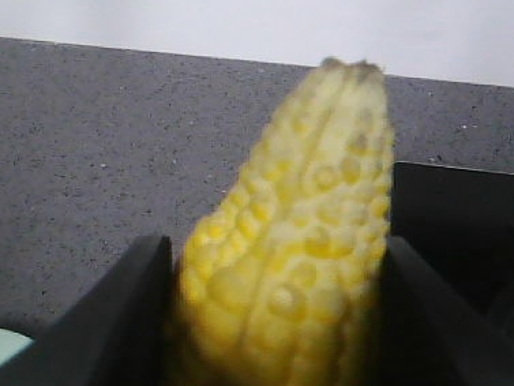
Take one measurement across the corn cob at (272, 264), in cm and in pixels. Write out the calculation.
Real span ≈ 3.1 cm
Edge pixels: (181, 257), (377, 274)
Span in pixels = √((377 - 181)² + (274 - 257)²) = 197 px
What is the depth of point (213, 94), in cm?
62.8
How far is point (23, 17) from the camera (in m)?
0.659
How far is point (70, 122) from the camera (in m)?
0.608
